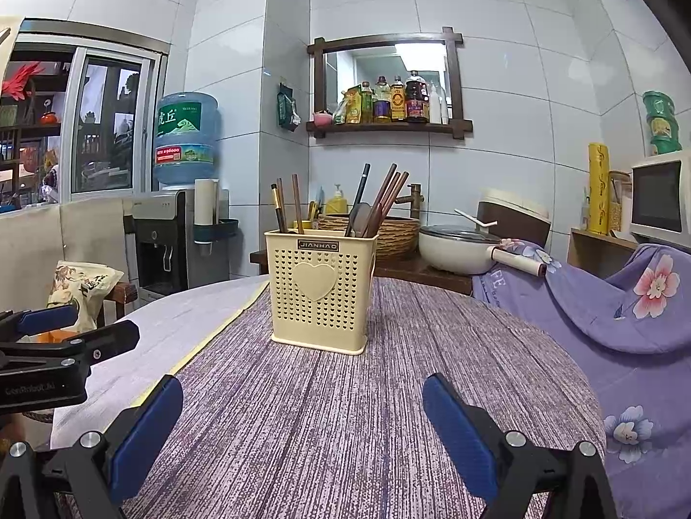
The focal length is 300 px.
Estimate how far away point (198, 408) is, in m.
0.273
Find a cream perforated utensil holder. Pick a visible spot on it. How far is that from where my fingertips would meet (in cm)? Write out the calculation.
Where the fingertips would meet: pixel (304, 371), depth ≈ 12.9 cm
Cream perforated utensil holder: pixel (319, 270), depth ≈ 37.1 cm
Ahead = object depth − fingertip depth = 37.1 − 12.9 = 24.2 cm
Right of the fingertips ≈ 2.1 cm
Down from the fingertips ≈ -5.9 cm
Total distance = √(ahead² + right² + down²) = √(24.2² + 2.1² + (-5.9)²) = 25.0 cm
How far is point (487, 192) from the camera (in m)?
0.909
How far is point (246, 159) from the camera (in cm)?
111.1
